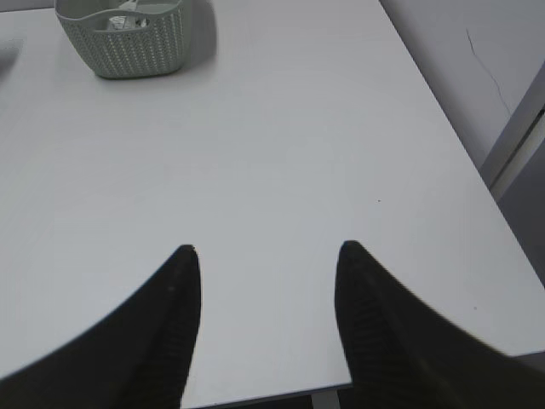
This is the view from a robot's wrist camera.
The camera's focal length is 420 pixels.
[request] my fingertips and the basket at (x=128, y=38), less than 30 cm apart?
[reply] No
